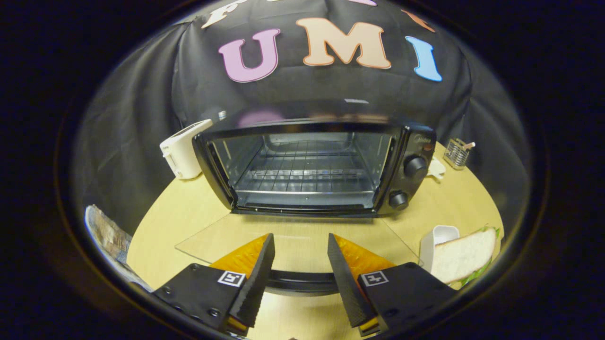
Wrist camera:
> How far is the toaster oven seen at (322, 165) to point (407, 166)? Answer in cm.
20.7
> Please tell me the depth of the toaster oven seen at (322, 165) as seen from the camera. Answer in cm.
35.5
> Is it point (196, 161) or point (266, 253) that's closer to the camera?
point (266, 253)
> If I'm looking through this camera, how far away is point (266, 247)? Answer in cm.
11.4
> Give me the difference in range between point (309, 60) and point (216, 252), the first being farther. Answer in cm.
22.1
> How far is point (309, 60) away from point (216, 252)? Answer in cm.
72.6
